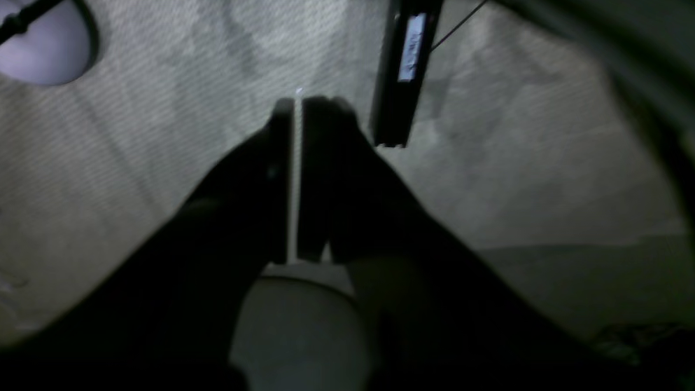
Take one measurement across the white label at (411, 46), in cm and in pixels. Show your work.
Actual span ≈ 10.5 cm
Endpoints: (405, 81), (417, 15)
Span in the image = √((417 − 405)² + (81 − 15)²) = 67 px
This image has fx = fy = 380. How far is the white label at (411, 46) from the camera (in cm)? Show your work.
Depth = focal length × actual span ÷ span in the image = 380 × 10.5 ÷ 67 = 59.6 cm
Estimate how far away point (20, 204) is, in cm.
91.0
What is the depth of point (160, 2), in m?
0.600
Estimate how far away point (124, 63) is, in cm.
66.7
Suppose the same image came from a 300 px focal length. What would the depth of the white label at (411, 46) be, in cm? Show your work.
Depth = focal length × actual span ÷ span in the image = 300 × 10.5 ÷ 67 = 47.0 cm
